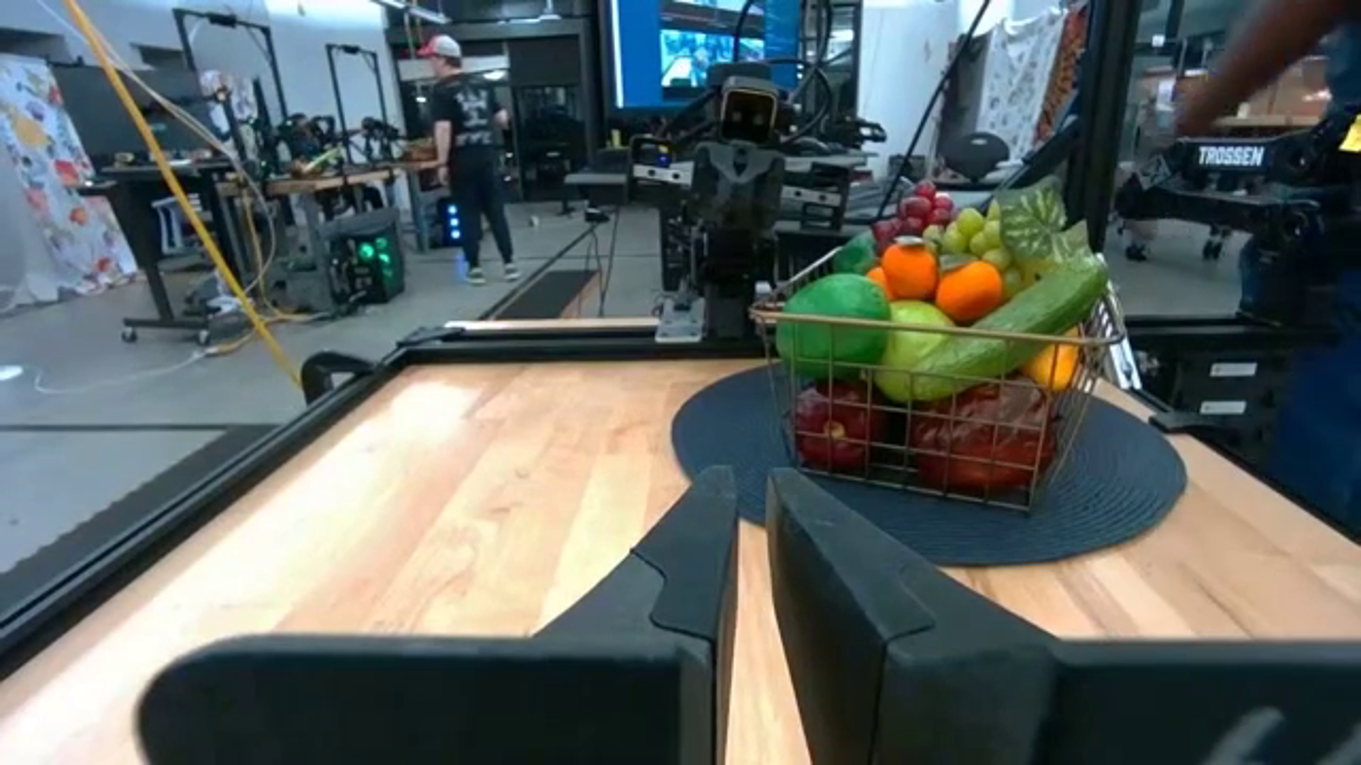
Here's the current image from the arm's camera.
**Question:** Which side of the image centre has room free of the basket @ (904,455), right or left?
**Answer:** left

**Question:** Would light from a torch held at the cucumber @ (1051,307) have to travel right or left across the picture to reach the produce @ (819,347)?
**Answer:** left

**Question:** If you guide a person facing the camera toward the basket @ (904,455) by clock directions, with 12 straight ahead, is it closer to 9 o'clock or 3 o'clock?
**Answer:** 9 o'clock

